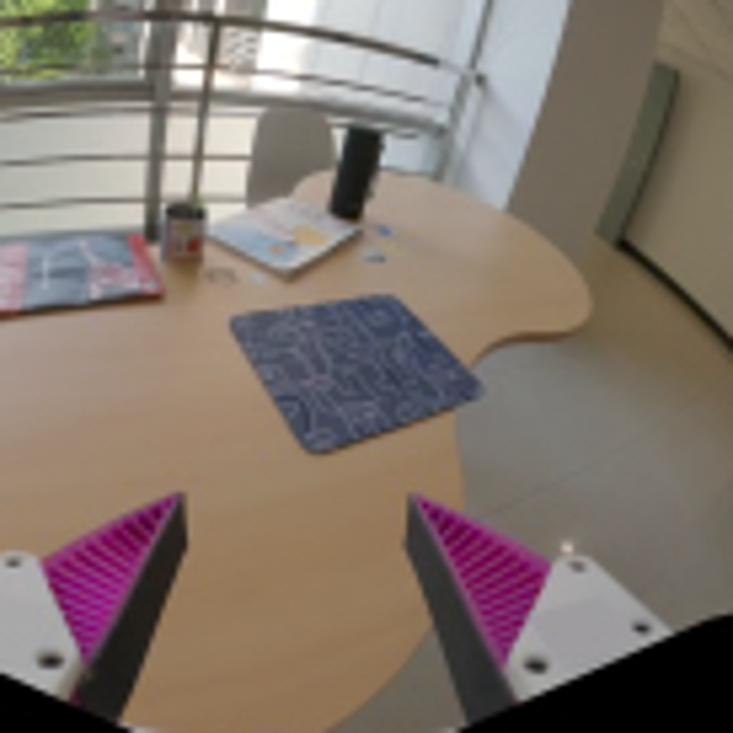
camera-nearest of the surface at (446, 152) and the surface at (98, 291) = the surface at (98, 291)
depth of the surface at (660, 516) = 1.6 m
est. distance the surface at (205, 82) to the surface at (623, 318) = 3.1 m
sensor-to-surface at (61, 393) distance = 0.4 m
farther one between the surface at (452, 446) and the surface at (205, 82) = the surface at (205, 82)
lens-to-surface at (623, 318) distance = 3.1 m
